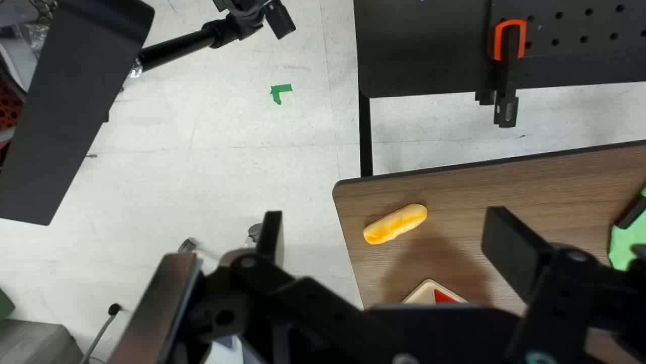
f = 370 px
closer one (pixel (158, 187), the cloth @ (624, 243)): cloth @ (624, 243)
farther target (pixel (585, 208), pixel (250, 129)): pixel (250, 129)
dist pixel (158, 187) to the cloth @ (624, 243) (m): 1.7
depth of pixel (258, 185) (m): 1.6
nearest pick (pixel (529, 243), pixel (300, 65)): pixel (529, 243)
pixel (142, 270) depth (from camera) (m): 2.0
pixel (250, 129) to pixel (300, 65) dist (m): 0.3
